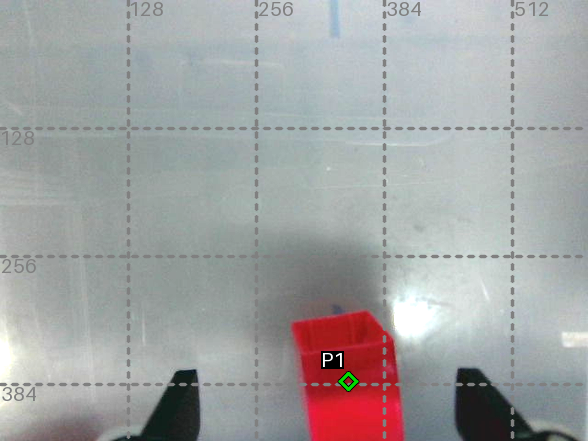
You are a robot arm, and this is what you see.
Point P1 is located 26mm from the end effector's fingertips.
